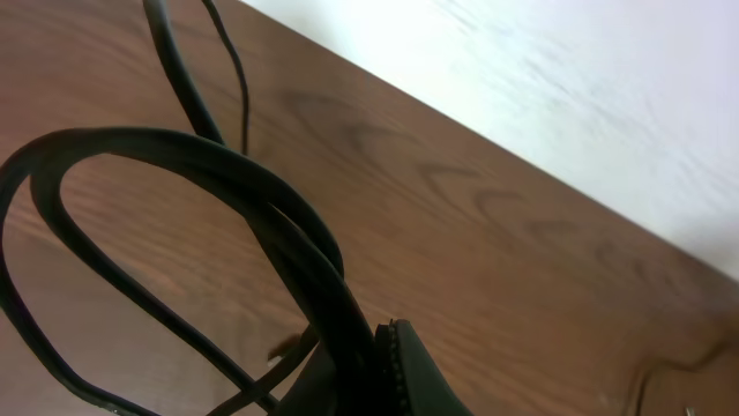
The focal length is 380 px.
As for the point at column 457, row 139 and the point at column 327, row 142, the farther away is the point at column 457, row 139.
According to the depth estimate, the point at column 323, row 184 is 44.9 centimetres from the camera.
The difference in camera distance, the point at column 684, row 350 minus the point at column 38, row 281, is 30.3 centimetres.
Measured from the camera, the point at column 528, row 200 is 57.6 centimetres away.
